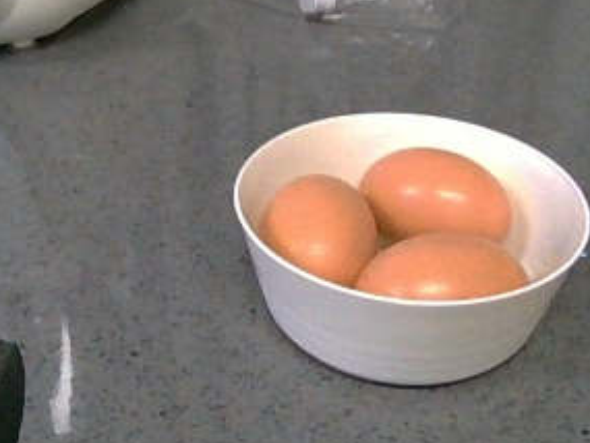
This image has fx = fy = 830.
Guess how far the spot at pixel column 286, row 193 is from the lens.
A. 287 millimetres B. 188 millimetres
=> A
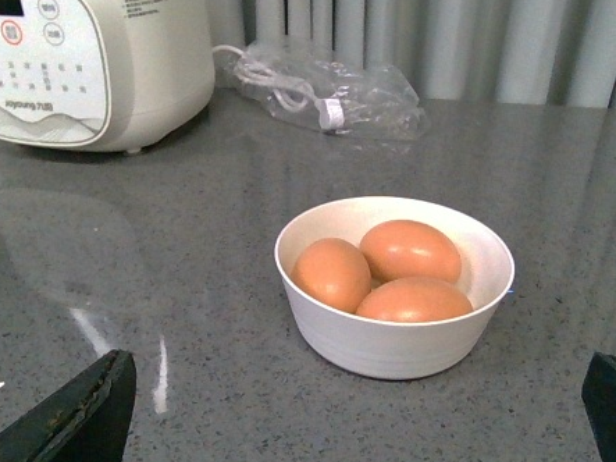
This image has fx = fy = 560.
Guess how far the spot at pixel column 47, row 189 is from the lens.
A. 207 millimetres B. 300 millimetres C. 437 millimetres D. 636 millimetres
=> C
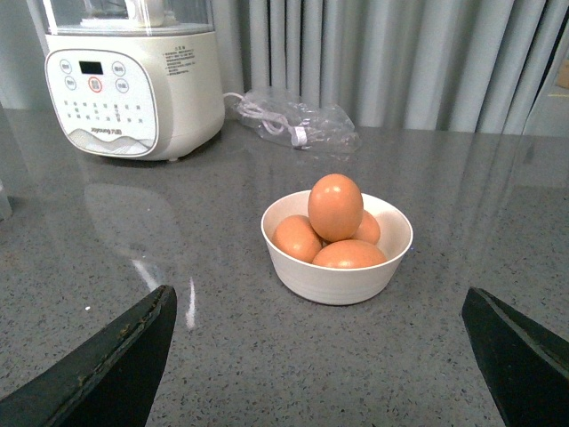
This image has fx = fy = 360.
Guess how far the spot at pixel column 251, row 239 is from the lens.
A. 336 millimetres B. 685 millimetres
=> A
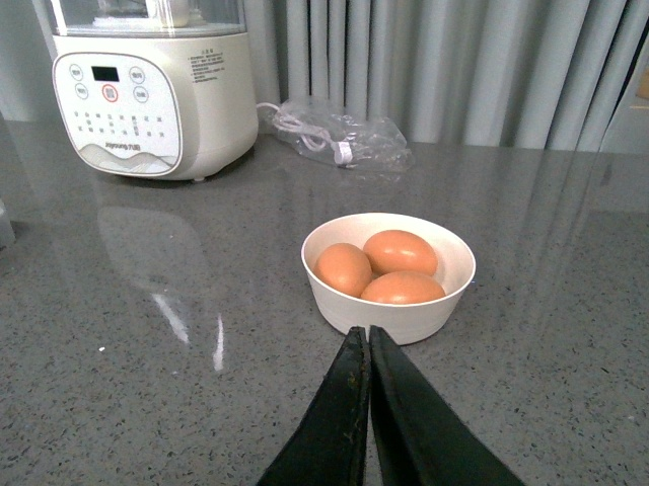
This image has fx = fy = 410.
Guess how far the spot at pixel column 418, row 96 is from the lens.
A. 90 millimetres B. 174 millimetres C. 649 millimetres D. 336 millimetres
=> C
